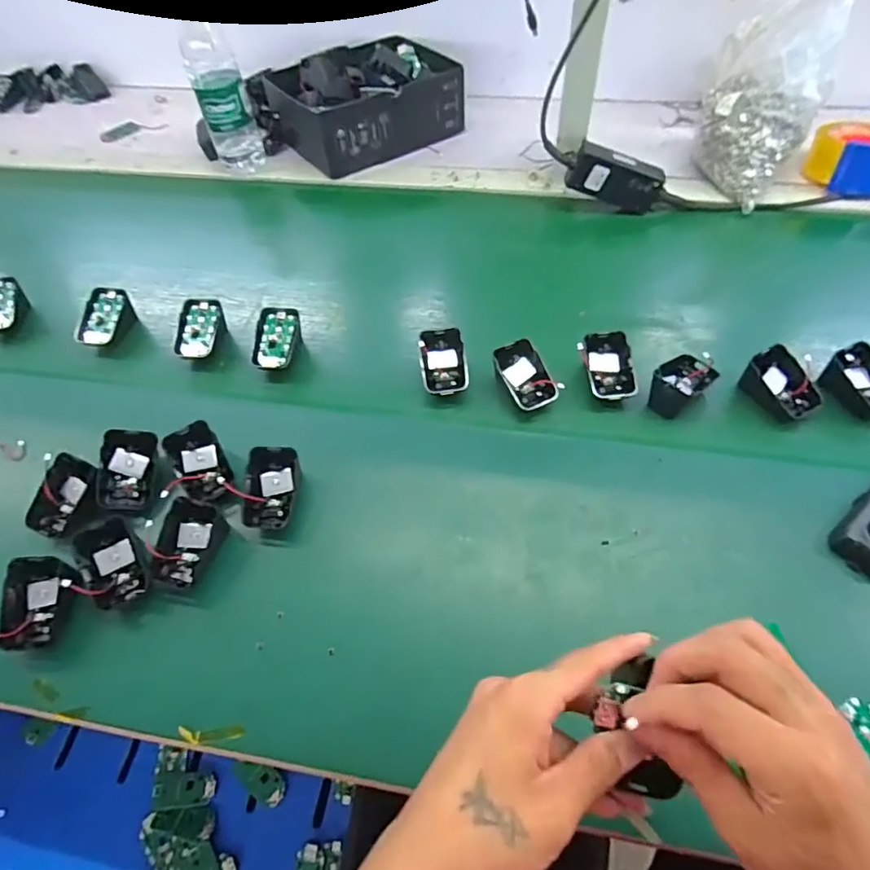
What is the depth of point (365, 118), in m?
0.778
